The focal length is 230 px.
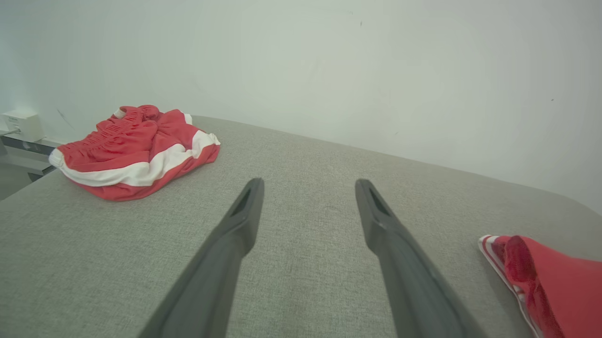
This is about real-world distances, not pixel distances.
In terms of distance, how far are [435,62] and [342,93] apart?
0.794ft

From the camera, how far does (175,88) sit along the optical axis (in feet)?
2.096

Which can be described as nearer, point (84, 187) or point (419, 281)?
point (419, 281)

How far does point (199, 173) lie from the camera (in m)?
0.302

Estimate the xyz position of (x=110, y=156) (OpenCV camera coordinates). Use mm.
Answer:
(-221, -26, 253)

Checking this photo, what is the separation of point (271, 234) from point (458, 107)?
643mm

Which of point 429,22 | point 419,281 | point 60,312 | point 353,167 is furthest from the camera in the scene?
point 429,22

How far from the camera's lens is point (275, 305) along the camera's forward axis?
18.7 centimetres

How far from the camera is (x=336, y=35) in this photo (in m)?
0.548

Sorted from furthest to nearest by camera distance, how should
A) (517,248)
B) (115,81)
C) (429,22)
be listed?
(115,81) → (429,22) → (517,248)

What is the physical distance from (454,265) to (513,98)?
23.98 inches

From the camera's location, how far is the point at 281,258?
0.219 meters

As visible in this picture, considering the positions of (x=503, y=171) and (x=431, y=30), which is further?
(x=503, y=171)

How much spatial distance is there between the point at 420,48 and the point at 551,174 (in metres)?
0.608

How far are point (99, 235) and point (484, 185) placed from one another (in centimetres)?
60.9

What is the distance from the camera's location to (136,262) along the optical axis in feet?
0.642

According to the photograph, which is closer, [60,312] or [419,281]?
[419,281]

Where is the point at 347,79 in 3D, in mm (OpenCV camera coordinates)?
(119, -261, 595)

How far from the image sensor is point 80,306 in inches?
6.41

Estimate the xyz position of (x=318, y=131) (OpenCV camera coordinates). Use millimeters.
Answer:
(47, -140, 672)

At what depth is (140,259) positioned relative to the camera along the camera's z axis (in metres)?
0.198

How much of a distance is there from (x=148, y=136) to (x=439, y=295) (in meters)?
0.347

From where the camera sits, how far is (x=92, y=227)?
0.213m
